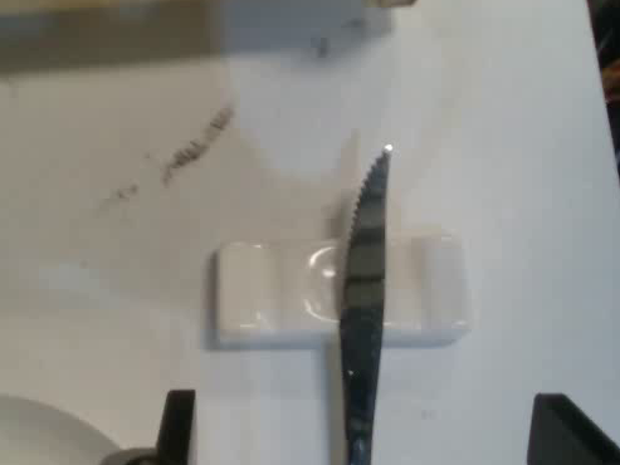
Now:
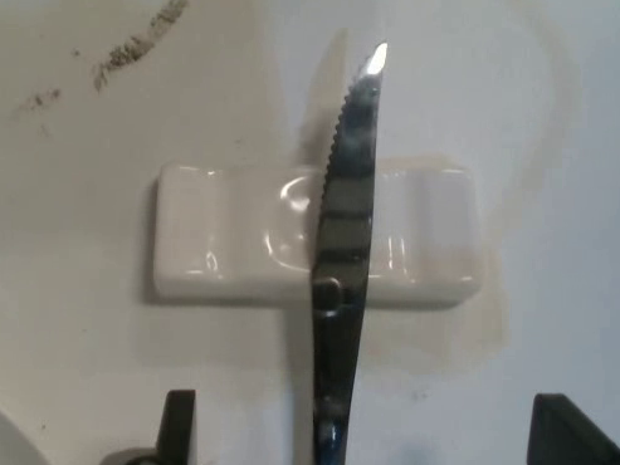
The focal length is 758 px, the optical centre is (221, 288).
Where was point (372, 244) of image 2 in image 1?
[386, 298]
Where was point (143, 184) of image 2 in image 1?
[204, 256]
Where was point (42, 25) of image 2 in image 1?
[120, 136]
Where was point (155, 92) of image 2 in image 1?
[210, 184]
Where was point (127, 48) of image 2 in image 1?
[187, 150]
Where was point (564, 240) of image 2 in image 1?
[537, 289]
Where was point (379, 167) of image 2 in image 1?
[389, 238]
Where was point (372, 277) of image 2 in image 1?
[387, 324]
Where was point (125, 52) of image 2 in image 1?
[185, 153]
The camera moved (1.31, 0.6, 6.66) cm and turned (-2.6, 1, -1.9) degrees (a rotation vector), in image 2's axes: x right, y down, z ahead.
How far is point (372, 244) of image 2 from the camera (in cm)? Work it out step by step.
Match in image 1: (386, 298)
Lens distortion: small
Without the rotation = (386, 298) rotated by (2.6, -1, 1.9) degrees = (372, 269)
Disparity in y = 269 - 244 = 25 px
Pixels from centre = 269 - 288 = -19 px
Depth = (focal length × move down - pixels from centre × move ahead) / disparity = (758 × 0.6 - (-19) × 6.66) / 25 = (454.8 - (-126.54)) / 25 = 581.34 / 25 = 23.3 cm
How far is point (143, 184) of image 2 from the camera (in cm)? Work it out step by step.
Match in image 1: (204, 256)
Lens distortion: small
Without the rotation = (204, 256) rotated by (2.6, -1, 1.9) degrees = (192, 221)
Disparity in x = 192 - 143 = 49 px
Pixels from centre = 192 - 221 = -29 px
Depth = (focal length × move right - pixels from centre × move ahead) / disparity = (758 × 1.31 - (-29) × 6.66) / 49 = (992.98 - (-193.14)) / 49 = 1186.12 / 49 = 24.2 cm
